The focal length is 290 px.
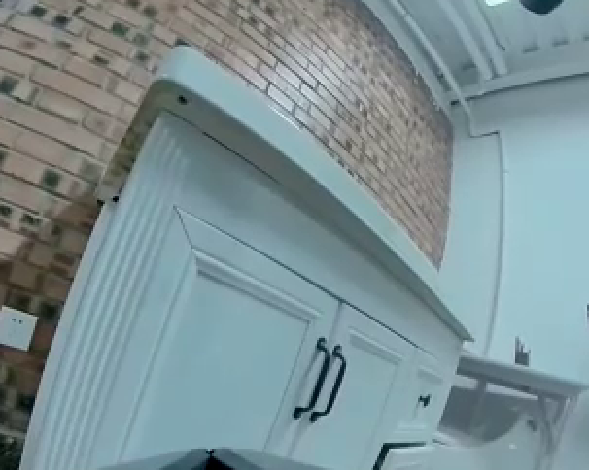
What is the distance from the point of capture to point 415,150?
1783 millimetres

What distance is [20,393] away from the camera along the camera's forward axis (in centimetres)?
39.7

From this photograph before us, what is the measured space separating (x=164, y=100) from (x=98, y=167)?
1.546 ft

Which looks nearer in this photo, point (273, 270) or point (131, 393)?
point (131, 393)

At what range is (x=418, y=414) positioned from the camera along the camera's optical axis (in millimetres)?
671

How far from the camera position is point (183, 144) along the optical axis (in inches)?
11.59

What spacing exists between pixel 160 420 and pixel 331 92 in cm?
133.3

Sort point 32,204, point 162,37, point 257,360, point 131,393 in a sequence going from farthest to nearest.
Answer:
1. point 162,37
2. point 32,204
3. point 257,360
4. point 131,393

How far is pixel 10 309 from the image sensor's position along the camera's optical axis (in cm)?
41.9

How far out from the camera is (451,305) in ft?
2.215

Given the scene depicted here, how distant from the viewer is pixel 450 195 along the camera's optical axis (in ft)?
7.054

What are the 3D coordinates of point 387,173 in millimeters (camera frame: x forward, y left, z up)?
(1521, -460, 303)

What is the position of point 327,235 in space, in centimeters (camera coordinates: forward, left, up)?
(43.6, -4.7, -0.1)

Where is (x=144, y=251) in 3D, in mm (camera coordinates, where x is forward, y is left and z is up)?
(253, 140, -12)

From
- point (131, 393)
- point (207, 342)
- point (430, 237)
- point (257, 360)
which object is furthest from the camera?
point (430, 237)

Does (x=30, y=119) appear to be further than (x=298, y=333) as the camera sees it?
Yes

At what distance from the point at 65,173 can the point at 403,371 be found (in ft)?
2.866

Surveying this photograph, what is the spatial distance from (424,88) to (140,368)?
7.943 ft

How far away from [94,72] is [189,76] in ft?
1.973

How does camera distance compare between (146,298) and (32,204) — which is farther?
(32,204)

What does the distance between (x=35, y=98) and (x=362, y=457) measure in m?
1.084

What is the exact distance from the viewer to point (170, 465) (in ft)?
0.230

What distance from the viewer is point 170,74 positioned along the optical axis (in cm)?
24.6
